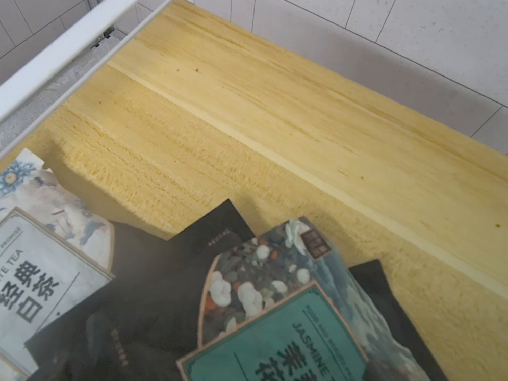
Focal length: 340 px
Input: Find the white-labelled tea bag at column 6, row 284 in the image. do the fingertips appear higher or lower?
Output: lower
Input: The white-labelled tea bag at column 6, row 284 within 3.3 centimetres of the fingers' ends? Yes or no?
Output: no
